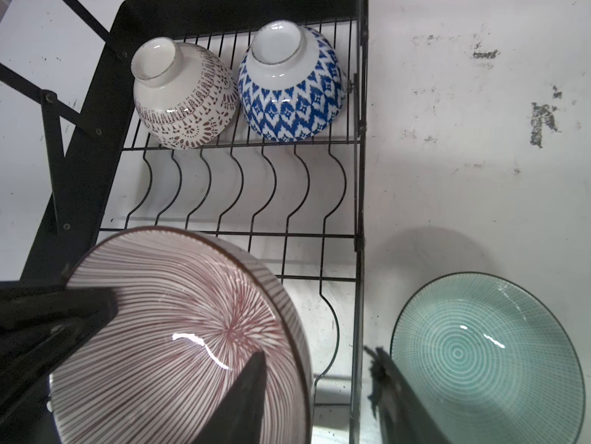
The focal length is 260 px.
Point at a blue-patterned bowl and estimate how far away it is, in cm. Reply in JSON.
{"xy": [292, 79], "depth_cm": 22.4}
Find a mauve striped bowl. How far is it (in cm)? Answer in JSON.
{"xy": [140, 388], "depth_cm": 12.4}
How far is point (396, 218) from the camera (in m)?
0.252
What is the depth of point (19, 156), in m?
0.357
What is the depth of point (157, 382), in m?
0.128
